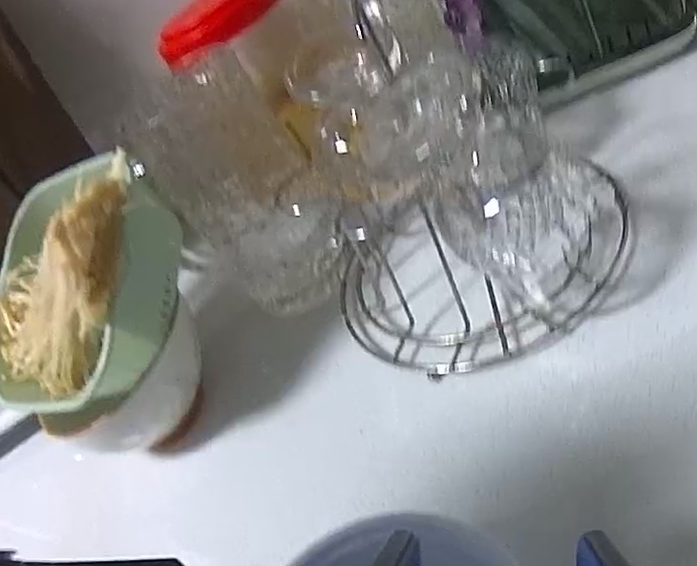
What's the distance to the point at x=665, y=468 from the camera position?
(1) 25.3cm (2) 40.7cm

1

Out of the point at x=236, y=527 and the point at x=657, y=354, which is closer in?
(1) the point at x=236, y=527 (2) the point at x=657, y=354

2

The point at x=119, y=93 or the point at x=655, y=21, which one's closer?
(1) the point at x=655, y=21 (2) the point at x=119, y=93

1

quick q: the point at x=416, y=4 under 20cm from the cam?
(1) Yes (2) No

2

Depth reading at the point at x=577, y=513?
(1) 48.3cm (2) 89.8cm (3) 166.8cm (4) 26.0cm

4

